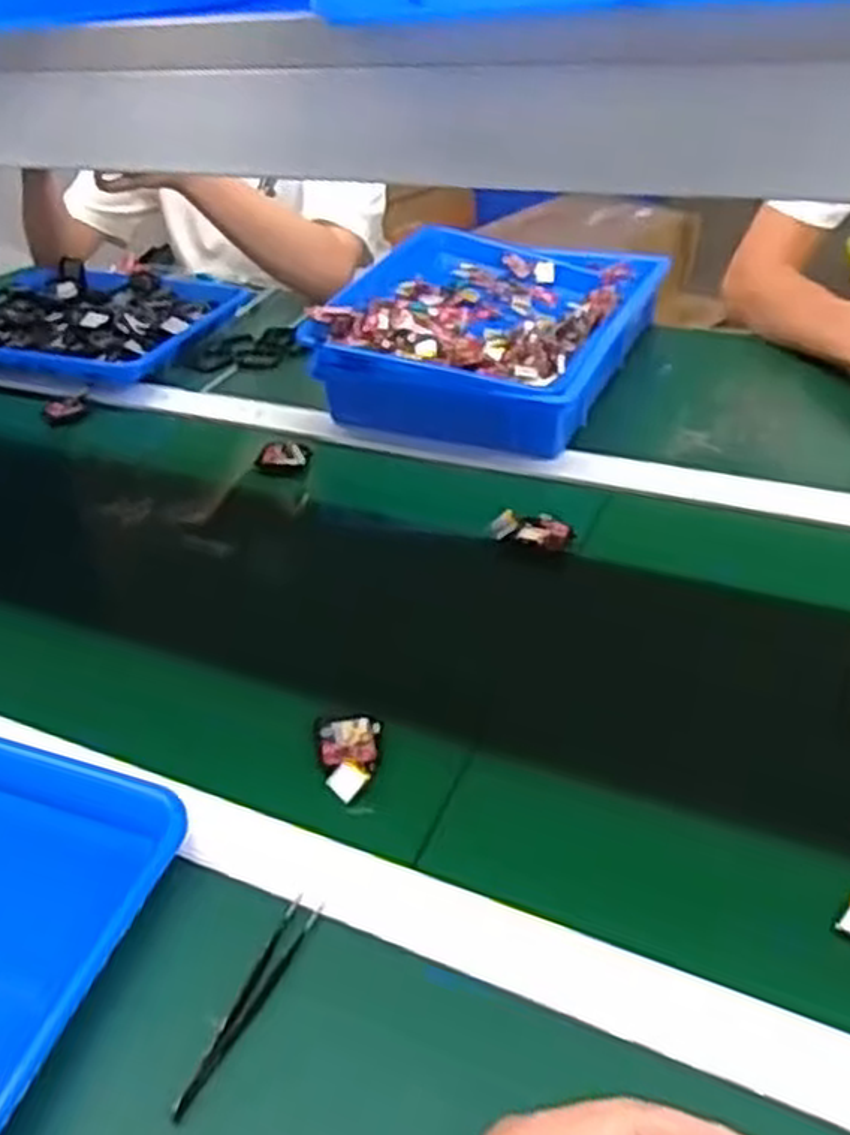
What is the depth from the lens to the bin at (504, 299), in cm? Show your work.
Edges: (305, 322), (623, 367)
Actual size parallel to the image plane ≈ 31.5 cm
Apparent size = √((623 - 305)² + (367 - 322)²) = 321 px
Focal length ≈ 1050 px
Depth = focal length × actual size / apparent size = 1050 × 31.5 / 321 = 103.0 cm
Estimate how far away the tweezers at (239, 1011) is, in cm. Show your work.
Edges: (307, 907), (175, 1125)
Actual size parallel to the image plane ≈ 12.0 cm
Apparent size = √((307 - 175)² + (1125 - 907)²) = 255 px
Depth = focal length × actual size / apparent size = 1050 × 12.0 / 255 = 49.4 cm
